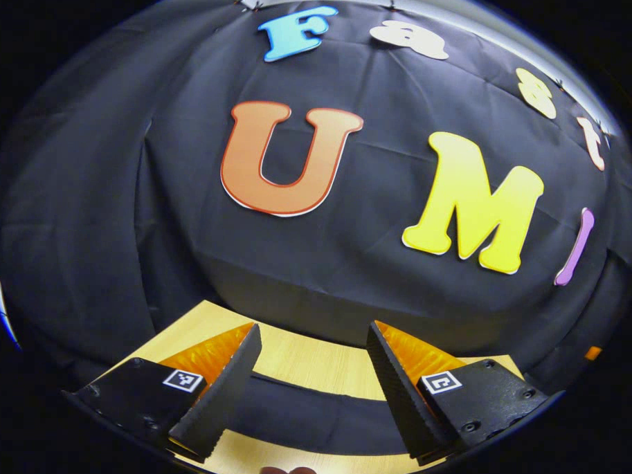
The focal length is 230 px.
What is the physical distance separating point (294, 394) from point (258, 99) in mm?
746

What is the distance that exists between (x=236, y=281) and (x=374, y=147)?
0.483 meters

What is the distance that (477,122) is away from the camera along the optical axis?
0.347 metres

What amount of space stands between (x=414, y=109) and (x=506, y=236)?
40.0cm

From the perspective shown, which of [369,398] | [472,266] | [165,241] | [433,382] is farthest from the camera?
[165,241]

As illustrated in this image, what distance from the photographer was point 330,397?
12.92 inches

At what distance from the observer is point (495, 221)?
0.390 m

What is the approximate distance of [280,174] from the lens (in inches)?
18.12

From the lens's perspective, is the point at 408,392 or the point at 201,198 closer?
the point at 408,392

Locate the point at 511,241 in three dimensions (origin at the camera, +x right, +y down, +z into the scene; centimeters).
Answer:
(47.7, 1.1, 38.5)

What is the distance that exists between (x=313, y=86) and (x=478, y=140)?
1.353 feet

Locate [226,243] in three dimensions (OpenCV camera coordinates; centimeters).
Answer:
(-21.6, 1.8, 50.5)

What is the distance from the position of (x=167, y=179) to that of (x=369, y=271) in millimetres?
585

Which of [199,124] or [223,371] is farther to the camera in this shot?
[199,124]

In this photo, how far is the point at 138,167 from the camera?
1.518 ft

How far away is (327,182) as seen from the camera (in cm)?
44.4

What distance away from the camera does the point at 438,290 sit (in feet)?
1.402

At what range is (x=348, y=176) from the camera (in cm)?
43.5

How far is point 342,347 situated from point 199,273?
18.10 inches

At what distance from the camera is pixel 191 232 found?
515mm

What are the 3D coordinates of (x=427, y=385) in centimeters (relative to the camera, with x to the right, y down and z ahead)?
(4.3, 6.6, 5.9)

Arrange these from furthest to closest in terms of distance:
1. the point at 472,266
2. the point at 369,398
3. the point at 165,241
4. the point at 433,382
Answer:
the point at 165,241 > the point at 472,266 > the point at 369,398 > the point at 433,382
